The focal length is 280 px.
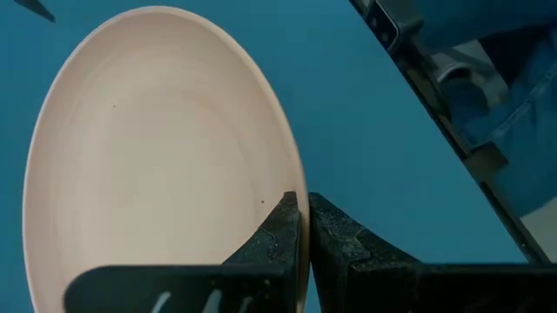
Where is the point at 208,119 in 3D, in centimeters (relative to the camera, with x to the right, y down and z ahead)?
(-3.6, -2.0, 14.1)

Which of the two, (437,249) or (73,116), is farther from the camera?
(437,249)

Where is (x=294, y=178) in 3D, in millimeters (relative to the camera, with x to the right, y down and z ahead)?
(5, 7, 102)

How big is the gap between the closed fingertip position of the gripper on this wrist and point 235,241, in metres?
0.047

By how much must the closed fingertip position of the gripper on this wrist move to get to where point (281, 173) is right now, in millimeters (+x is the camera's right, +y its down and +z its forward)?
(-10, -13, 8)

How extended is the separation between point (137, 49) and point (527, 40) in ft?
2.517

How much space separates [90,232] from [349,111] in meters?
0.234

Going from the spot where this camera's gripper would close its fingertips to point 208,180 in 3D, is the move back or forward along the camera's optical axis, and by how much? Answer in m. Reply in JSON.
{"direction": "forward", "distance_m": 0.035}

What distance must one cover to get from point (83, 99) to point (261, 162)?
0.124 meters

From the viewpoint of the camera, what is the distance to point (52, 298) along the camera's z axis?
165mm

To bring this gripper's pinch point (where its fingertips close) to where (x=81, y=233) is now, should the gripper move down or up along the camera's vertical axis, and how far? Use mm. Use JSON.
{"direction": "down", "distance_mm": 27}

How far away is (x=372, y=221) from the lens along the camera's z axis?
262mm

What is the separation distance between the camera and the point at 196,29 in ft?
0.411

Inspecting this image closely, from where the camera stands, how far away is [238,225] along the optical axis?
0.136 m

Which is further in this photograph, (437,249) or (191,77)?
(437,249)

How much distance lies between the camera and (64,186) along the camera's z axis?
178 millimetres

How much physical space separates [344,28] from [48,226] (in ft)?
0.989

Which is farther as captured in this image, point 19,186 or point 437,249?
point 19,186

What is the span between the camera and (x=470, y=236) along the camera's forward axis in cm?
25.2

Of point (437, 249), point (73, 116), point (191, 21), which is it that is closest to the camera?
point (191, 21)

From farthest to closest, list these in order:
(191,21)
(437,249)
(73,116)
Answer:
(437,249)
(73,116)
(191,21)

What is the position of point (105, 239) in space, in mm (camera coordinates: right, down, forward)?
(-107, 49, 171)

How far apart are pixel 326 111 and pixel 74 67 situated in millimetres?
205

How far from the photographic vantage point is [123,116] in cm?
16.5

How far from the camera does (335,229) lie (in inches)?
2.89

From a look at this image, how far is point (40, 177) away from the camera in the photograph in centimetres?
17.2

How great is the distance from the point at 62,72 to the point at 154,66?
0.191 feet
